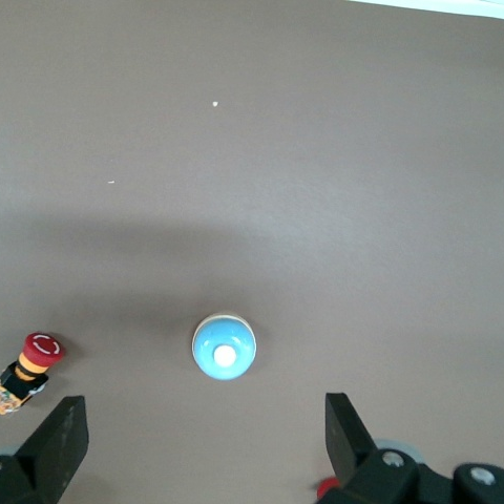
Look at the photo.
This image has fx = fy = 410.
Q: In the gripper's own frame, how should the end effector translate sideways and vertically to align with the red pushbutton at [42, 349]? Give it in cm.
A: left by 17 centimeters, then down by 6 centimeters
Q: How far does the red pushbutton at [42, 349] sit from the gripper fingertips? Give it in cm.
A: 28 centimeters
